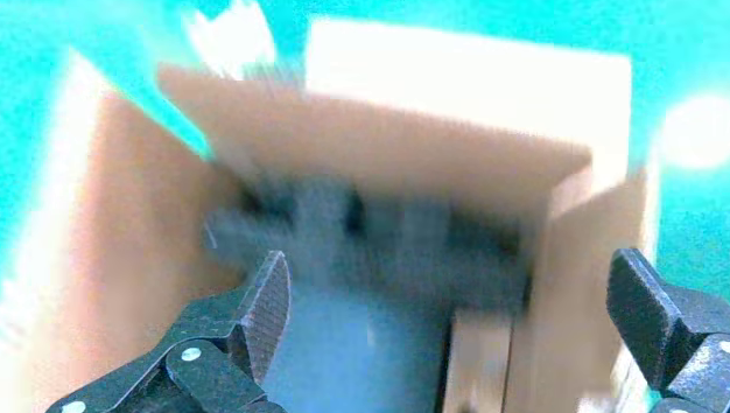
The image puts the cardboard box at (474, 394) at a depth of 38.9 centimeters.
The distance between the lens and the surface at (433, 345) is 39.7 centimeters.
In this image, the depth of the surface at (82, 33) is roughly 45.9 centimeters.
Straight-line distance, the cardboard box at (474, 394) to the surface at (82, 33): 44.1 centimeters.
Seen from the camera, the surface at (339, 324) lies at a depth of 40.4 centimeters.
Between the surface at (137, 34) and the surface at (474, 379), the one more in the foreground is the surface at (474, 379).
